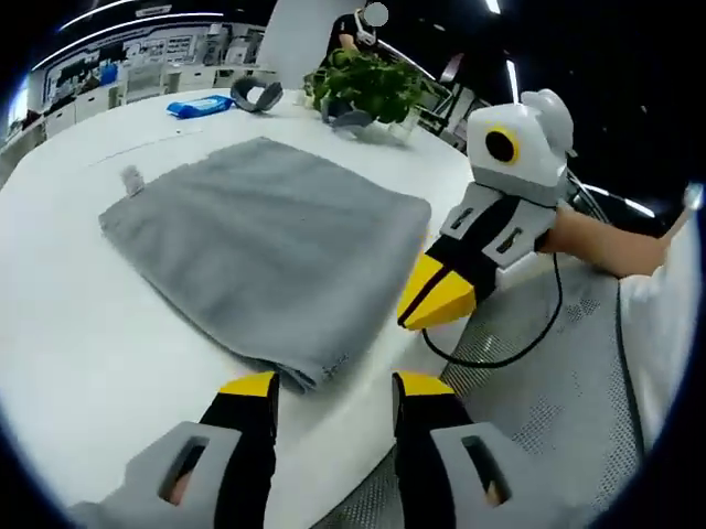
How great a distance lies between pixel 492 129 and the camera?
0.356 feet

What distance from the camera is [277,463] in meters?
0.107

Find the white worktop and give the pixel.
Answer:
[77,342]

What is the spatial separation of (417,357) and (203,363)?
0.181m

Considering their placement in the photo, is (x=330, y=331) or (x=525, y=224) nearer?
(x=525, y=224)

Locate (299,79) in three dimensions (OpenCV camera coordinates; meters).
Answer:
(-0.568, -2.379, 2.193)

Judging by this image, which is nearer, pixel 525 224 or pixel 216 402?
pixel 216 402

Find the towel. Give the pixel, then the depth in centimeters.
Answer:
(265, 248), 21.2 centimeters

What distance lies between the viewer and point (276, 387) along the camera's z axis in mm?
93

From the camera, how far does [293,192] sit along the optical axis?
29.2cm

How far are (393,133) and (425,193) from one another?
15.49 inches

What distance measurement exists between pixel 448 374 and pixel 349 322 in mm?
114

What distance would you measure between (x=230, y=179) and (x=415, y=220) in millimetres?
272

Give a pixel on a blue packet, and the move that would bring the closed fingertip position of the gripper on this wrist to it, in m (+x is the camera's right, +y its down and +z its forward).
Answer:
[199,106], offset (-0.368, -0.464, 0.275)

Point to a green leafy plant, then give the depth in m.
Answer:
(366, 84), 0.511 m

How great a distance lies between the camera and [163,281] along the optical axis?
0.501 ft

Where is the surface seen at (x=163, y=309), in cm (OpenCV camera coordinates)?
(-14.2, 3.2, 14.2)

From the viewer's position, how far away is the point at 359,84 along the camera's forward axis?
0.515 meters

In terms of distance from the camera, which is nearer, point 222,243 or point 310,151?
point 222,243

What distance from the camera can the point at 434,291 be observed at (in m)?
0.138

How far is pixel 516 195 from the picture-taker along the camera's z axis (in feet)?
0.434
